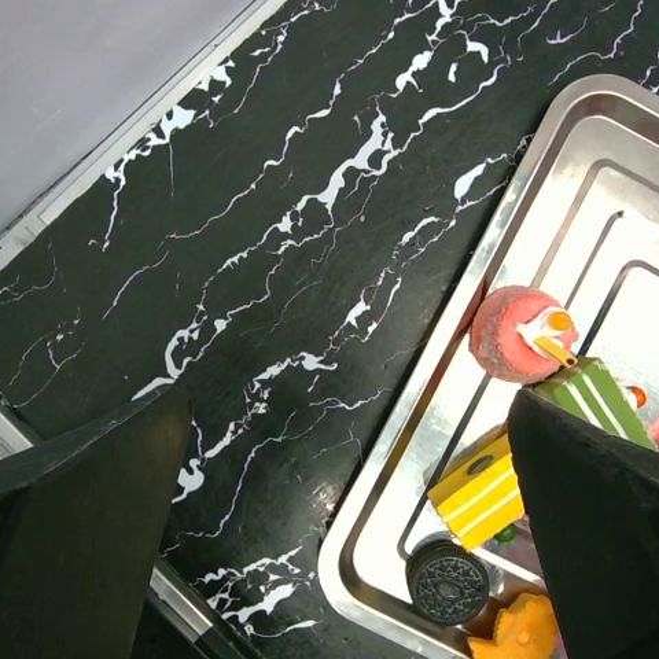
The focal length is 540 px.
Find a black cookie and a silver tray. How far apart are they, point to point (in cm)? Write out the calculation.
Black cookie: at (449, 584), depth ~ 30.1 cm
Silver tray: at (639, 213), depth ~ 31.7 cm
Difference across the image ~ 24.2 cm
Depth difference = 31.7 - 30.1 = 1.6 cm
Straight-line distance = sqrt(difference across the image**2 + depth difference**2) = sqrt(24.2**2 + 1.6**2) = 24.3 cm
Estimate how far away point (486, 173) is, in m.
0.31
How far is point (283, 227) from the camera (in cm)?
31.1
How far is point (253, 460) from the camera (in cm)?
31.3
